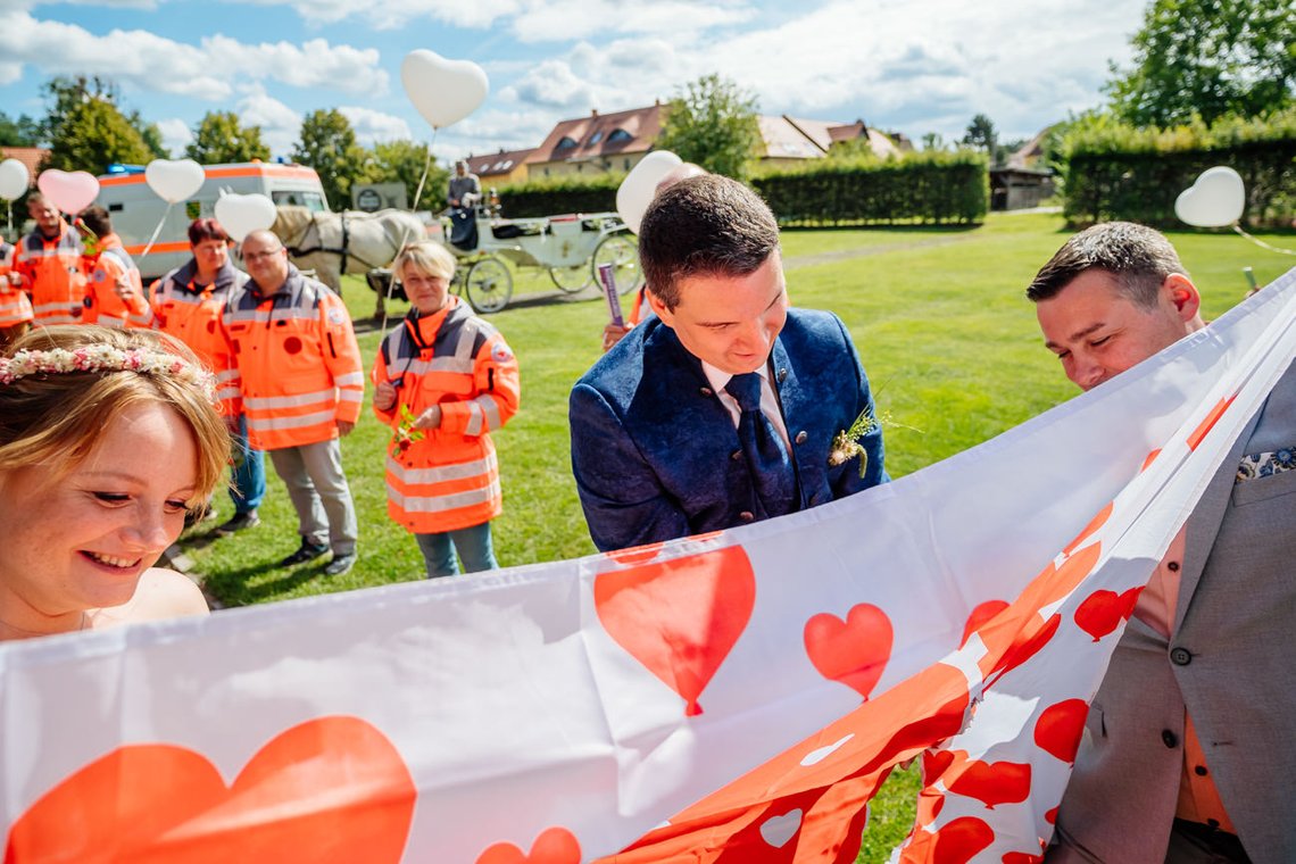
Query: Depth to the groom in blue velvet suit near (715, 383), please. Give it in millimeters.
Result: The groom in blue velvet suit near (715, 383) sits about 2232mm away.
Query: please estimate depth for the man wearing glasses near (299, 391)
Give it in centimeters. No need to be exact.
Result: Somewhere near 456cm.
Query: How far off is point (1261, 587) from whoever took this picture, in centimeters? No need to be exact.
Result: 195cm or so.
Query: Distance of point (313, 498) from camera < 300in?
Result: Yes.
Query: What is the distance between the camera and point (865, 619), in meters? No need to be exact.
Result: The depth is 1.91m.
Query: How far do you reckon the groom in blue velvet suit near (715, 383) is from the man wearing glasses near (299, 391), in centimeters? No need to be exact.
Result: Roughly 299cm in a straight line.
